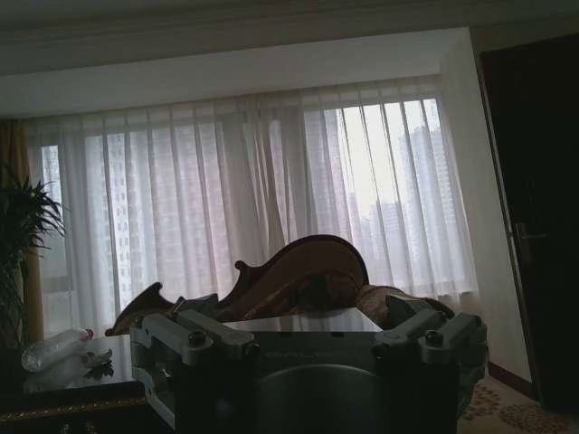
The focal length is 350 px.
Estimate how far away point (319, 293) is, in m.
1.964
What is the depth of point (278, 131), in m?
2.991
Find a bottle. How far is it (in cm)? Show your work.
Pixel: (55, 348)
Opposite edges: (52, 336), (62, 359)
Size in the image = √((62 − 52)² + (359 − 336)²) = 25 px
True size ≈ 5.7 cm
Distance from the camera = focal length × true size ÷ size in the image = 350 × 5.7 ÷ 25 = 79.8 cm
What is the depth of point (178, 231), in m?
2.868
